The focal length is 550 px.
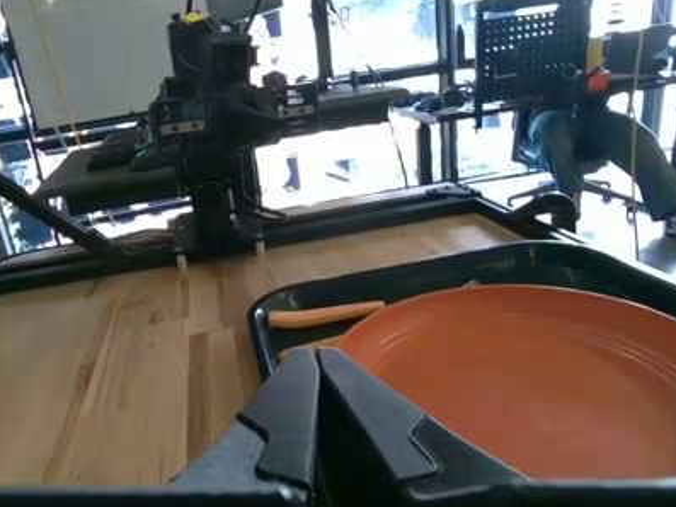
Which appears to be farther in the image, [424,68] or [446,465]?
[424,68]

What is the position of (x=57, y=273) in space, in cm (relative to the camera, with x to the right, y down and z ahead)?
(-37.5, 2.6, 69.7)

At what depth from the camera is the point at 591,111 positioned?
282.2 centimetres

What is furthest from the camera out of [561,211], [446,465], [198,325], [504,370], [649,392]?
[561,211]

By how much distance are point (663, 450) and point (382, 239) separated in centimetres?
45.4

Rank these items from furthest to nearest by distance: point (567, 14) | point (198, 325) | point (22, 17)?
1. point (22, 17)
2. point (567, 14)
3. point (198, 325)

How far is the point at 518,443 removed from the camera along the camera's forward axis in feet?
1.148

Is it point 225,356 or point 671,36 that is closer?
point 225,356

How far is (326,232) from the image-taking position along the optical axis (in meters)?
0.780

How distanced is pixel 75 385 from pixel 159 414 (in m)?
0.103

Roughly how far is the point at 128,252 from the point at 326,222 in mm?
275

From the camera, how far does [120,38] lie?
2.703 meters

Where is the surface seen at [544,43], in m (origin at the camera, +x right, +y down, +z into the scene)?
(0.831, -0.860, 2.433)

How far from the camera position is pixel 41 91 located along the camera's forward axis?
275.6 cm

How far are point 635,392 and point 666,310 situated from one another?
140 mm

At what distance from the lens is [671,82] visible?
2.598 metres

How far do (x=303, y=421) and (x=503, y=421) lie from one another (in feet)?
1.079

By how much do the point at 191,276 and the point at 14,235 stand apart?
9.967ft

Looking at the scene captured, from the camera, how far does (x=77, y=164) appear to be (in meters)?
1.207

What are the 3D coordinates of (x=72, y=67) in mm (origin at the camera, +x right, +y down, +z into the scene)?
(-1366, -961, 2729)

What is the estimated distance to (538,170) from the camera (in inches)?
129.69

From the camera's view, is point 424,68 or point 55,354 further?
point 424,68

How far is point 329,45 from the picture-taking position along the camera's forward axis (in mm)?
1555
